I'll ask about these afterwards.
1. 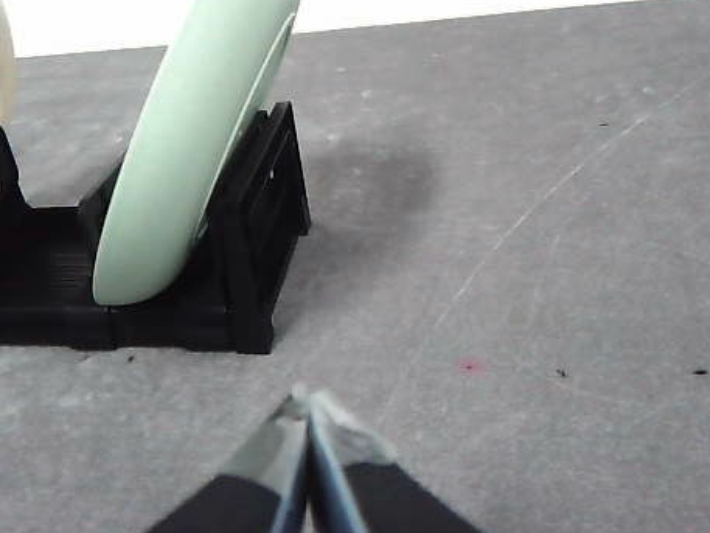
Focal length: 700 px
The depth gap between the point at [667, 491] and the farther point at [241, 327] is 2.9 inches.
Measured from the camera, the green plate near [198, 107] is 9.3 inches away.
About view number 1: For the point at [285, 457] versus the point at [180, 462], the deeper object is the point at [180, 462].
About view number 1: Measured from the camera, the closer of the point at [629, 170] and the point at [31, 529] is the point at [31, 529].
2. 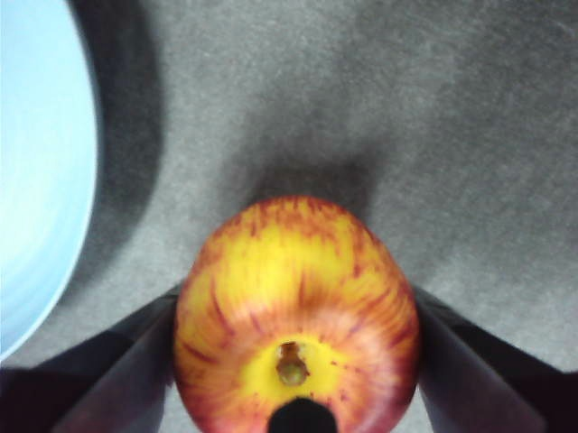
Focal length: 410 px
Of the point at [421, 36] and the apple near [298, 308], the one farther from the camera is the point at [421, 36].
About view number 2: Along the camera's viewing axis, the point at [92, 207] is 5.2 inches out.
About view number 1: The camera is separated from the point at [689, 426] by 10.6 inches.
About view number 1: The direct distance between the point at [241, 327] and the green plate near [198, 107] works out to 4.6 inches.
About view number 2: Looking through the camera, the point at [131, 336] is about 3.7 inches away.
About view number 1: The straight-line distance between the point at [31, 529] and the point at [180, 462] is 2.3 inches.
